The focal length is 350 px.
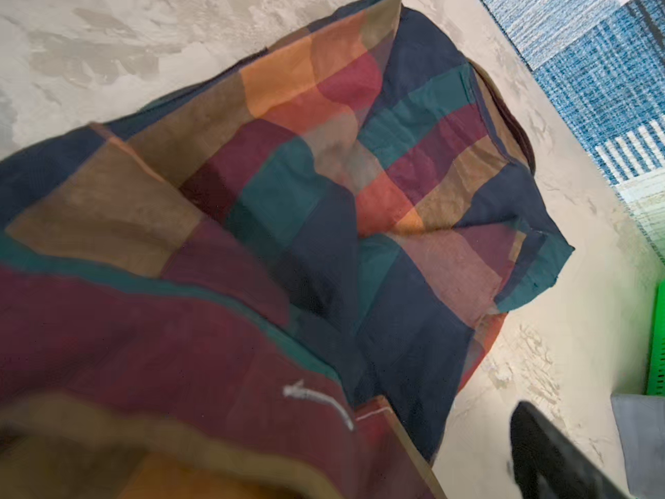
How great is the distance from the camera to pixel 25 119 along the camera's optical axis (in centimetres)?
18.4

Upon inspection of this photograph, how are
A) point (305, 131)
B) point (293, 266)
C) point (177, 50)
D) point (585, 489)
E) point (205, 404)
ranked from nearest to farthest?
1. point (585, 489)
2. point (205, 404)
3. point (293, 266)
4. point (305, 131)
5. point (177, 50)

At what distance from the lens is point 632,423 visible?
33.1 centimetres

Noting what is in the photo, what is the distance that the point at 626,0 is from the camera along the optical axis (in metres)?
0.34

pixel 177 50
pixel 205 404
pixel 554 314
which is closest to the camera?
pixel 205 404

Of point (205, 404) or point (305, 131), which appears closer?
point (205, 404)

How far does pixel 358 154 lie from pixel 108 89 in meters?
0.15

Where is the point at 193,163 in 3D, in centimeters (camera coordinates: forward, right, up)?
(18.0, -6.8, 4.1)

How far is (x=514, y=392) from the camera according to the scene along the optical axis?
291mm

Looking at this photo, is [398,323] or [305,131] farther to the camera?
[398,323]

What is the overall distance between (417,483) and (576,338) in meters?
0.26

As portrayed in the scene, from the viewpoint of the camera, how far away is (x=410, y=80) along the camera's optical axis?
292 mm

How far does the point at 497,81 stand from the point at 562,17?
0.12 metres

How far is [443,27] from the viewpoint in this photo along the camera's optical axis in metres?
0.35

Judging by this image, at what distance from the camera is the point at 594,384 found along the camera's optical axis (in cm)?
34.5

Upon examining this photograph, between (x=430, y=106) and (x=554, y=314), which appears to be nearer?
(x=430, y=106)

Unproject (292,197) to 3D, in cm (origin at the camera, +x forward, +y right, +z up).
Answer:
(17.8, -1.9, 2.5)

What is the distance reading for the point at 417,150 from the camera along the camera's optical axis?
27.4 cm

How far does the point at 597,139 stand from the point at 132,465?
59.5cm

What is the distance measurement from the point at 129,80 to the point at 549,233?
338 mm

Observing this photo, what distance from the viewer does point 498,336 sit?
298 mm

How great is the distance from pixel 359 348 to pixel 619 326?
38.3 centimetres

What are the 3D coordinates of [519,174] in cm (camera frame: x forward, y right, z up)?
(31.6, 18.2, 6.8)
